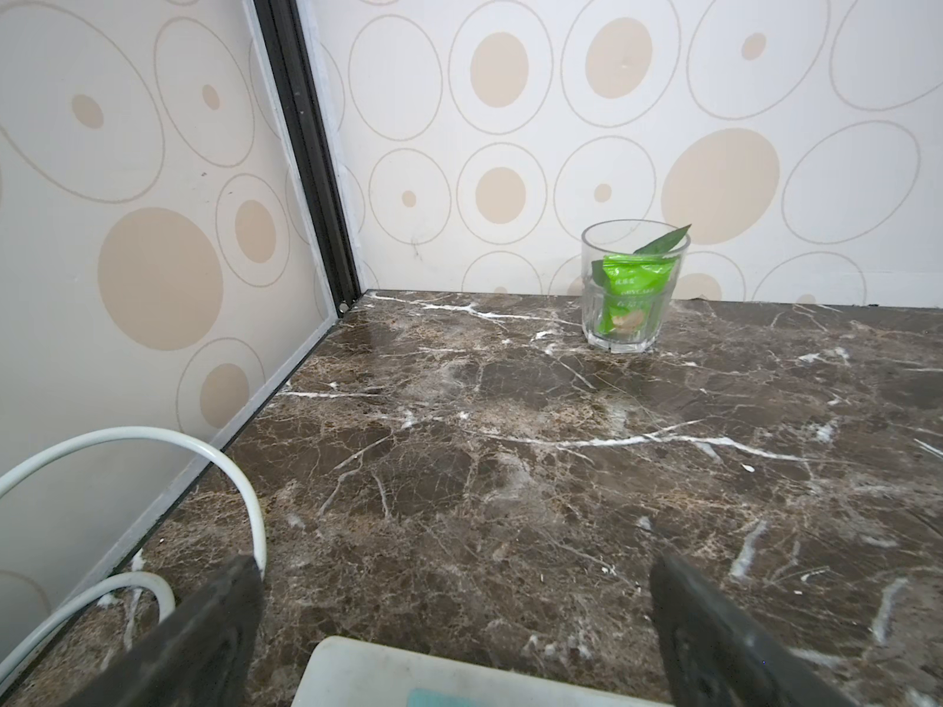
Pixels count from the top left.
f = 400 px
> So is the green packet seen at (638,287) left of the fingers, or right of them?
right
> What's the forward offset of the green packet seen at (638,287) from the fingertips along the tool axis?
247 millimetres
